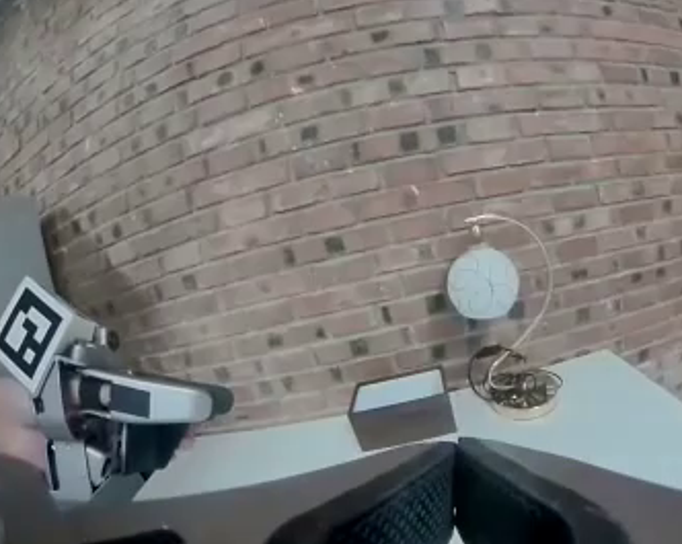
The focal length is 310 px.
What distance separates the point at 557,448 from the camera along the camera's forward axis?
39.0 cm

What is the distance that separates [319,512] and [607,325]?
837 millimetres

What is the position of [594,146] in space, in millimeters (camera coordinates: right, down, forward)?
(542, -303, 514)

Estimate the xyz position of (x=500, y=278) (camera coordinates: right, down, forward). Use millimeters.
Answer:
(256, 9, 462)

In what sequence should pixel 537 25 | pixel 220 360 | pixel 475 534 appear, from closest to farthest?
pixel 475 534 → pixel 537 25 → pixel 220 360

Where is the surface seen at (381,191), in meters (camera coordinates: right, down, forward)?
(0.077, -0.166, 0.639)

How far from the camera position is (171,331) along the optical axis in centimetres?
80.6

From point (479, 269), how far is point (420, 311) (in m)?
0.220

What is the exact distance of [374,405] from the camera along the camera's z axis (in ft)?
1.913

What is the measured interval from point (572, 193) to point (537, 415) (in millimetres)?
494

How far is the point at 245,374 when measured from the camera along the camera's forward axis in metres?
0.784

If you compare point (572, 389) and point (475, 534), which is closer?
point (475, 534)

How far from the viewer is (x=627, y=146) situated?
490 millimetres

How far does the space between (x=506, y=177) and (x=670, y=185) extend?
1.539 ft

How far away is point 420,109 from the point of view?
59.3 cm

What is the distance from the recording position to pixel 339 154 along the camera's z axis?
0.644m

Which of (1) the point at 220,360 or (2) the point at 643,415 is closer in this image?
(2) the point at 643,415

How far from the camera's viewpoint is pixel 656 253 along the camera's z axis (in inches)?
20.03

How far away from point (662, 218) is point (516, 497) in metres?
0.880

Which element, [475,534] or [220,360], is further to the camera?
[220,360]

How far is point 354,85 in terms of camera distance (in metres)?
0.613

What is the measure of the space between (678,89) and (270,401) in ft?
4.423

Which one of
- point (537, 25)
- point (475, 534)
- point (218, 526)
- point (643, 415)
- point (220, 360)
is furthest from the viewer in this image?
point (220, 360)
